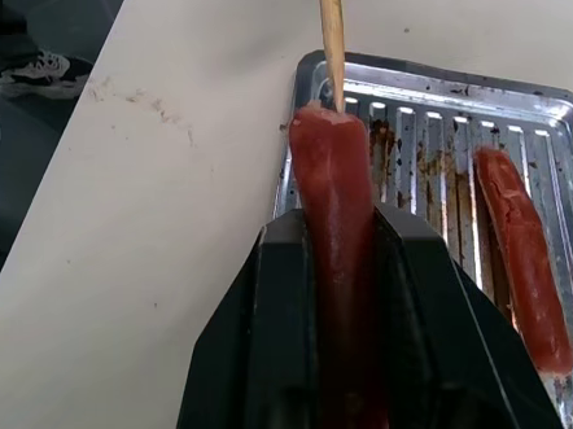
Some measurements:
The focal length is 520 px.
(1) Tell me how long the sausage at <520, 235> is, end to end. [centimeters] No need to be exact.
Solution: 9 cm
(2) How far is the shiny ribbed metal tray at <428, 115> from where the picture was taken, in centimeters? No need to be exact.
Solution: 23 cm
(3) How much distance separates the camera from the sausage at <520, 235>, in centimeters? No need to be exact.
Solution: 19 cm
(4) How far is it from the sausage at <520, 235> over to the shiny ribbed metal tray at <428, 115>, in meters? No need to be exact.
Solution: 0.07 m
